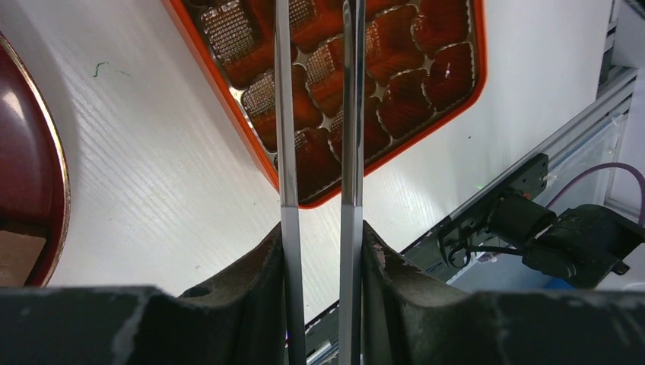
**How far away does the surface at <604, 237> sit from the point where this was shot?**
About 32.9 cm.

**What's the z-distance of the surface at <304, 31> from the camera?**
About 22.1 cm.

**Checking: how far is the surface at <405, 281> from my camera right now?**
About 8.0 cm.

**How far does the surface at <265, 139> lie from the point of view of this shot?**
About 19.2 cm.

